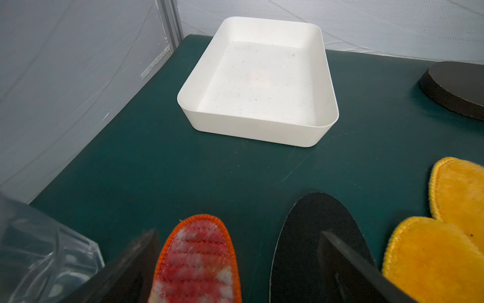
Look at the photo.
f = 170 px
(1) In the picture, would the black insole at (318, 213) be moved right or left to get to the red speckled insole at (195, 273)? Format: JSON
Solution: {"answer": "left"}
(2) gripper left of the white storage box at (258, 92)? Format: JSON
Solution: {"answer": true}
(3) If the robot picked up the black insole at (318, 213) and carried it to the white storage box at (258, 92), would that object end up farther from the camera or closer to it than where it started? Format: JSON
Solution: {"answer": "farther"}
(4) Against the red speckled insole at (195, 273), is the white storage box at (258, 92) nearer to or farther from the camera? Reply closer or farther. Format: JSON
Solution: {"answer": "farther"}
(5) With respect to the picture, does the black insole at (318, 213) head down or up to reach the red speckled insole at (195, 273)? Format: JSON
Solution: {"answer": "down"}
